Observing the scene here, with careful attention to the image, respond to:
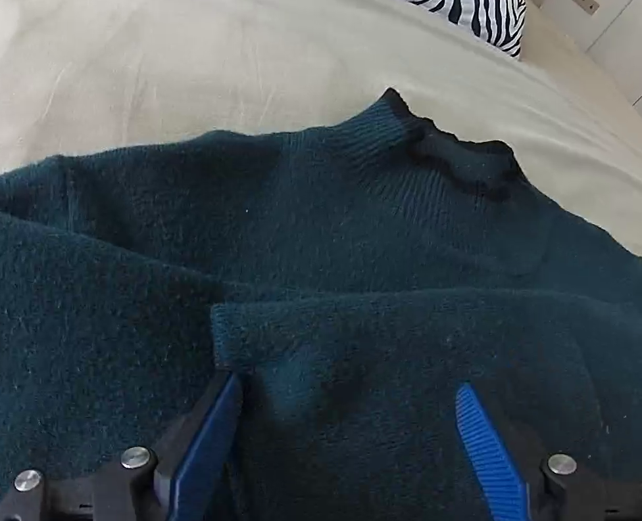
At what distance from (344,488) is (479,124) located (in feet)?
0.913

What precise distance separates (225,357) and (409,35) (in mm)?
367

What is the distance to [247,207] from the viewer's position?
0.152m

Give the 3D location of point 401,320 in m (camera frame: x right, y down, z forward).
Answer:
(0.031, 0.023, 0.151)

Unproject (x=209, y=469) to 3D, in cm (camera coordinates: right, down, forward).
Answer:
(-2.8, 5.1, 8.7)

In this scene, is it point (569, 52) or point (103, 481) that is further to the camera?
point (569, 52)

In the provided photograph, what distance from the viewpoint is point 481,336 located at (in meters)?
0.164

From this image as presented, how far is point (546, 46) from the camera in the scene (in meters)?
0.697

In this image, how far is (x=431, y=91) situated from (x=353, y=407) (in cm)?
25.1

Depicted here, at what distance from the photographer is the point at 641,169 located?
0.491 metres

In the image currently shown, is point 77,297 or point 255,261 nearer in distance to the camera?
point 77,297

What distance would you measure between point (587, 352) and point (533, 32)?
0.868 metres

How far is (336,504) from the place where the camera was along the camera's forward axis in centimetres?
11.1

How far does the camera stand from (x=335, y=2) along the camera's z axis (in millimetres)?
329

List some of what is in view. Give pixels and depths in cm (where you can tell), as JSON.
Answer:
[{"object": "dark teal knit sweater", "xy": [165, 295], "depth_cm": 11.9}, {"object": "sleeve", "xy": [387, 400], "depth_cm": 13.4}, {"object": "cream bed sheet", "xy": [19, 51]}]

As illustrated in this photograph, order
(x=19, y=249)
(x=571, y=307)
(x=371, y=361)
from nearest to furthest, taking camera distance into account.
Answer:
1. (x=19, y=249)
2. (x=371, y=361)
3. (x=571, y=307)

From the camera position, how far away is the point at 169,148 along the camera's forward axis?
0.147m

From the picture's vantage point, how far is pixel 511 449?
8.1cm
